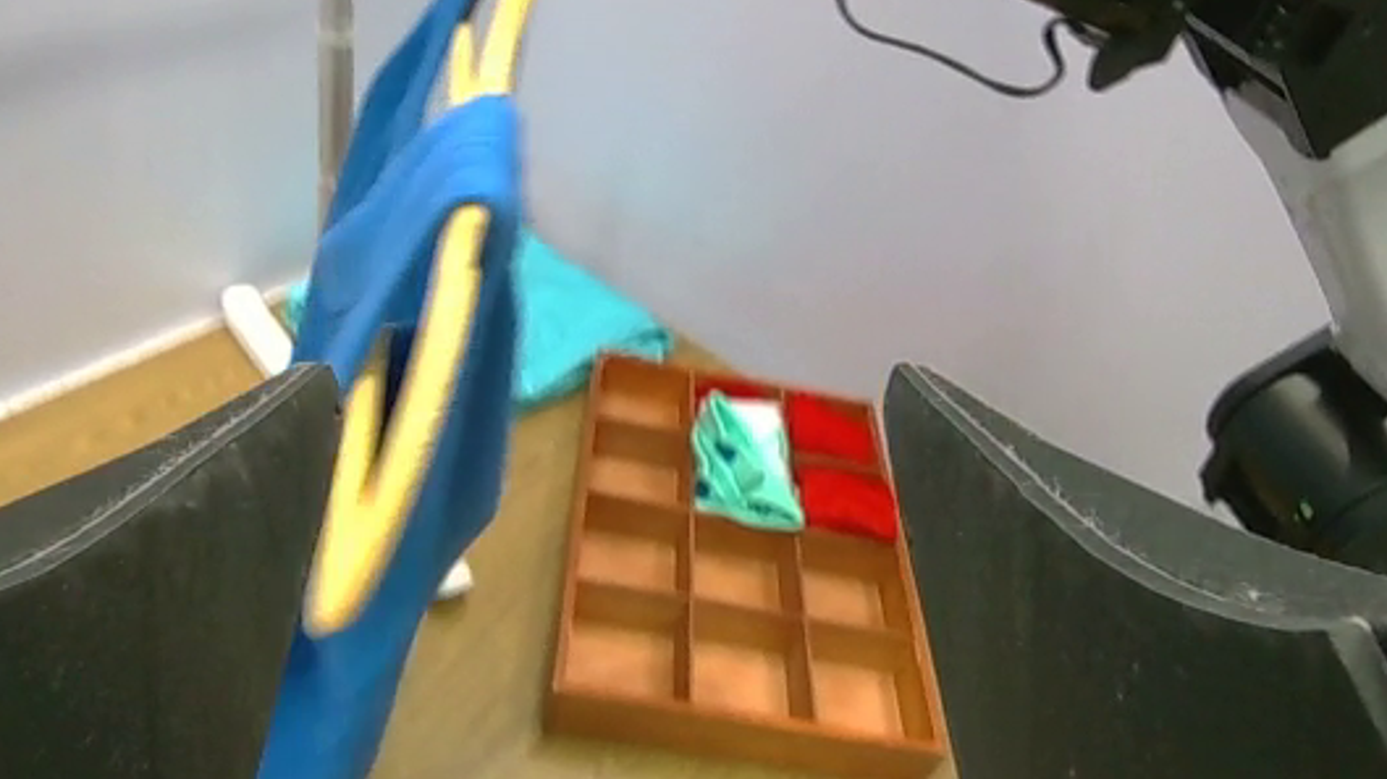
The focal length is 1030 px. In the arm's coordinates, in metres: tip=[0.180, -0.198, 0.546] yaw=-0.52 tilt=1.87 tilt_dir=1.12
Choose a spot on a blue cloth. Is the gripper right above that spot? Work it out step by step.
Blue cloth: pixel (412, 171)
Where the gripper would land: below the image
Offset right in the image: about -0.049 m
Offset up in the image: about 0.117 m
Image right, in the arm's axes = (cos(yaw), sin(yaw)) = (cos(-0.52), sin(-0.52)) = (0.868, -0.497)
Image up, in the arm's axes = (-sin(yaw), cos(yaw)) = (0.497, 0.868)
Move = offset right * image right + offset up * image up = -0.049 * (0.868, -0.497) + 0.117 * (0.497, 0.868) = (0.016, 0.126) m
Target = tip + move = (0.180, -0.198) + (0.016, 0.126) = (0.196, -0.072) m
Length of the move = sqrt(0.016^2 + 0.126^2) = 0.127 m
Lined up (within 0.02 m)? 0.127 >= 0.02, so no
